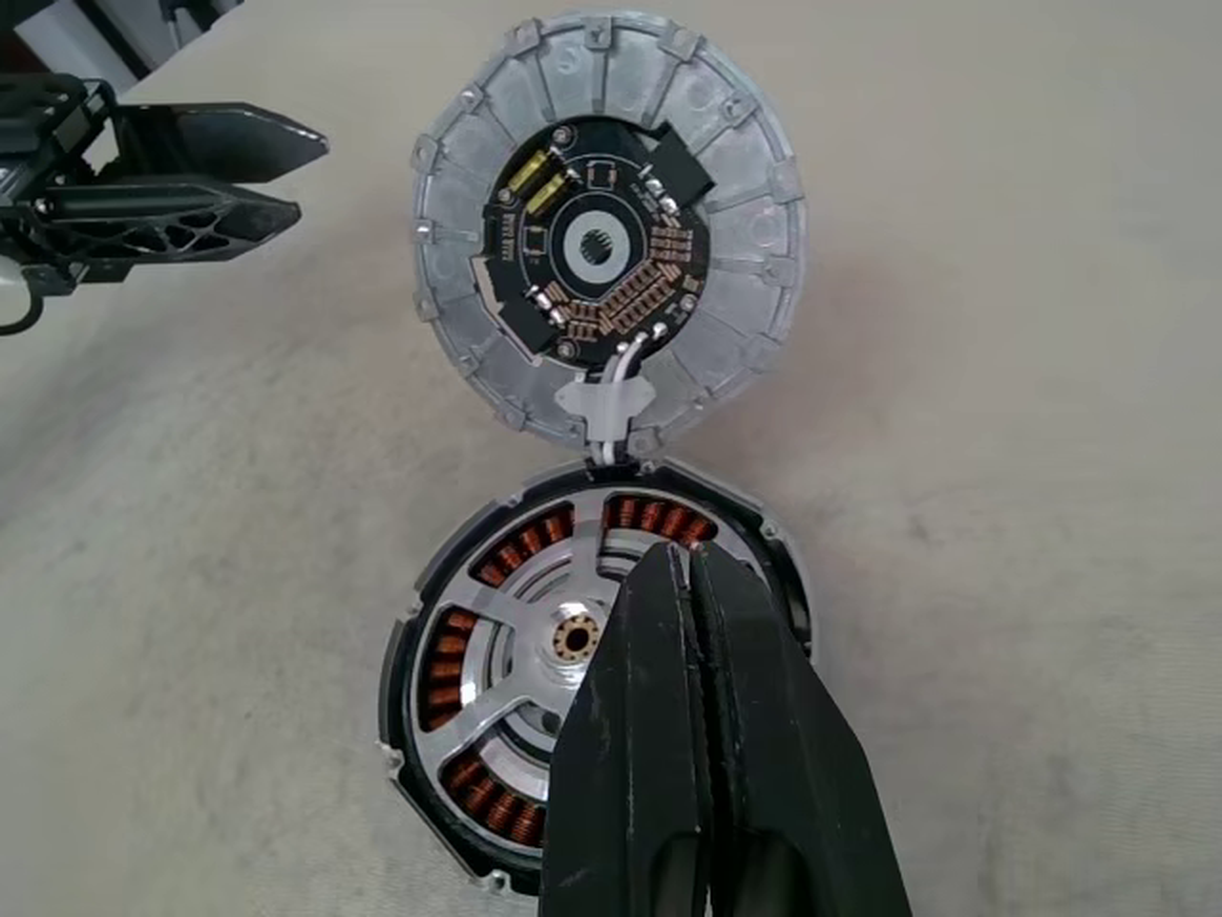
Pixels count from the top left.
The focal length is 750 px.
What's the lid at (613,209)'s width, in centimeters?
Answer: 8.1
